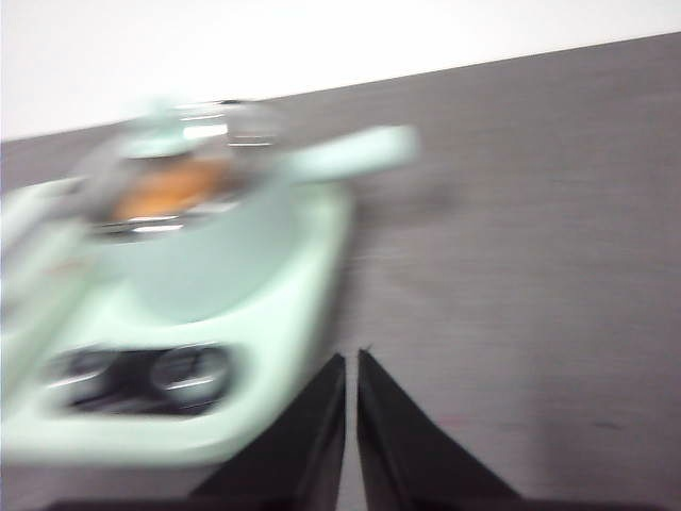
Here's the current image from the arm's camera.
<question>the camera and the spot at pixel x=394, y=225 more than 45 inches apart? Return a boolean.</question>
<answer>false</answer>
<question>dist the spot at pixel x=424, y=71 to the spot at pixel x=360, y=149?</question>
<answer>15.9 inches</answer>
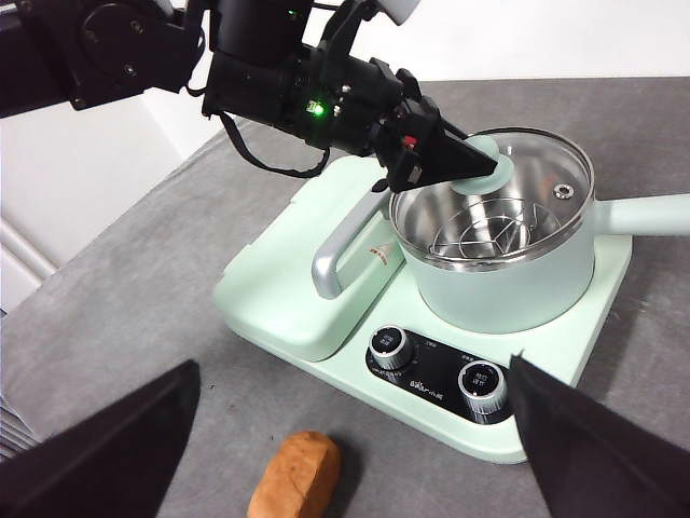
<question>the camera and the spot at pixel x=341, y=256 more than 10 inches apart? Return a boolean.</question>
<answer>true</answer>
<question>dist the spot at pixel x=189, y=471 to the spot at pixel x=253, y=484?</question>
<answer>3.1 inches</answer>
